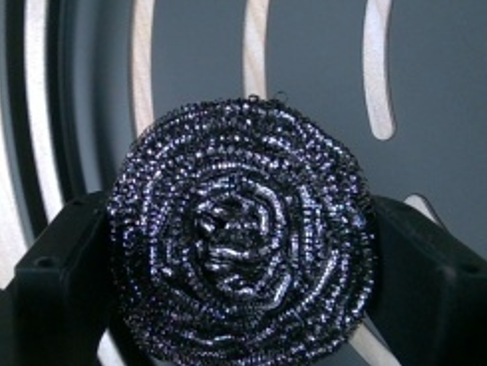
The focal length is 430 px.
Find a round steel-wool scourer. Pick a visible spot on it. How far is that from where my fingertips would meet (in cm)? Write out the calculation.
Where the fingertips would meet: at (226, 213), depth ~ 11.2 cm
Round steel-wool scourer: at (241, 215), depth ~ 8.0 cm
Ahead = object depth - fingertip depth = 8.0 - 11.2 = -3.2 cm
Right of the fingertips ~ 0.0 cm
Down from the fingertips ~ -0.2 cm
Total distance = sqrt(ahead**2 + right**2 + down**2) = sqrt((-3.2)**2 + 0.0**2 + (-0.2)**2) = 3.2 cm
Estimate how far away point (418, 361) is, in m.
0.074
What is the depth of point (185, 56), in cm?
15.5
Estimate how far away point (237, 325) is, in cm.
7.9
